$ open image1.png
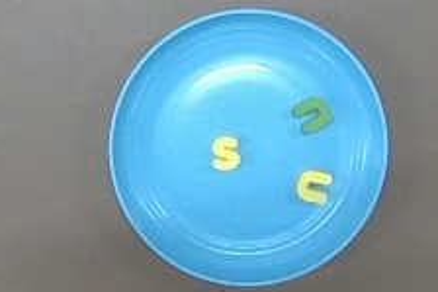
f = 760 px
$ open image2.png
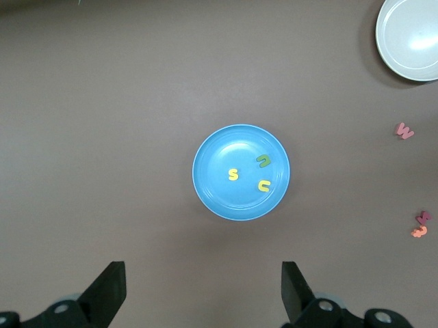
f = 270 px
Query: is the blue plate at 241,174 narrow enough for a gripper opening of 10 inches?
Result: yes
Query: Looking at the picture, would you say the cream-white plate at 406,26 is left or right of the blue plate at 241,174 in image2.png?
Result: right
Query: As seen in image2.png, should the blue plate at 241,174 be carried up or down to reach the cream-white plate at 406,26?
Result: up
